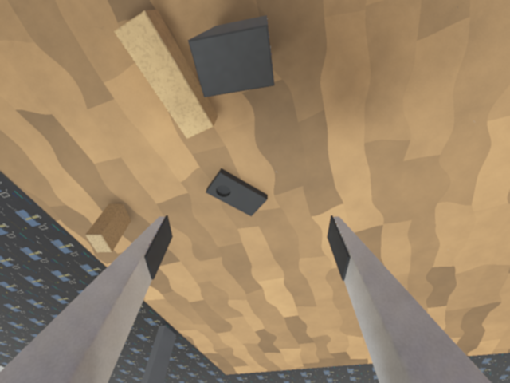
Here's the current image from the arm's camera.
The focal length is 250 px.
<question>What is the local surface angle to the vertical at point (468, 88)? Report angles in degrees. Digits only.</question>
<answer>90</answer>
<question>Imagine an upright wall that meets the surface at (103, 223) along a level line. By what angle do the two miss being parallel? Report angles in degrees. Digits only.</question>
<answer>0</answer>
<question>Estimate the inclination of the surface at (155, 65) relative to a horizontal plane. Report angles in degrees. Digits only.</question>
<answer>0</answer>
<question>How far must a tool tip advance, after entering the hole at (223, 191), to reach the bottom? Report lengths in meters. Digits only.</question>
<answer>0.006</answer>
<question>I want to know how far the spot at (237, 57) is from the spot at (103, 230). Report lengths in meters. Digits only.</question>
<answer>0.231</answer>
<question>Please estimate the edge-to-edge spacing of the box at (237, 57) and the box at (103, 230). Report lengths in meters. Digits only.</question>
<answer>0.199</answer>
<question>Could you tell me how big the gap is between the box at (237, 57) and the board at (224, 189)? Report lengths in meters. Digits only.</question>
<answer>0.098</answer>
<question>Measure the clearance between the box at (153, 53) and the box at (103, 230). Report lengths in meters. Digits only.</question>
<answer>0.137</answer>
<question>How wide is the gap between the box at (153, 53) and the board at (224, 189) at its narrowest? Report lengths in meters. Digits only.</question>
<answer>0.050</answer>
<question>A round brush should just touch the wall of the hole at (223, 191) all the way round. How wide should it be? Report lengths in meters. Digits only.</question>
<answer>0.016</answer>
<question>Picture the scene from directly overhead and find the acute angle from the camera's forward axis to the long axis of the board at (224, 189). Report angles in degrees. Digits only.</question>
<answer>58</answer>
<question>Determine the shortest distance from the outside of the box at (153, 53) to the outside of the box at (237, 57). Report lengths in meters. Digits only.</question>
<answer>0.026</answer>
